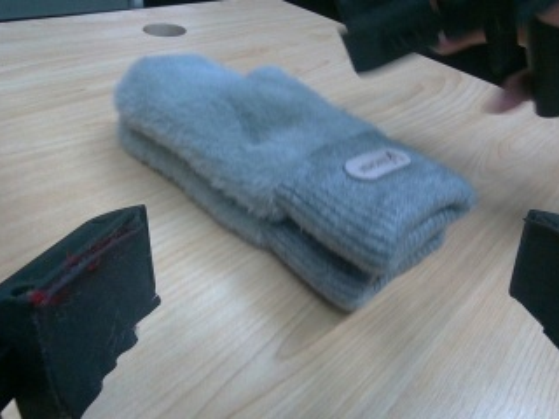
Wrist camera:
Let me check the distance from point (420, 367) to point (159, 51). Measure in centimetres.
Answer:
39.4 cm.
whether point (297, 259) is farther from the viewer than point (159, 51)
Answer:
Nope.
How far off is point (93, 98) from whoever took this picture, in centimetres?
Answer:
32.3 cm.
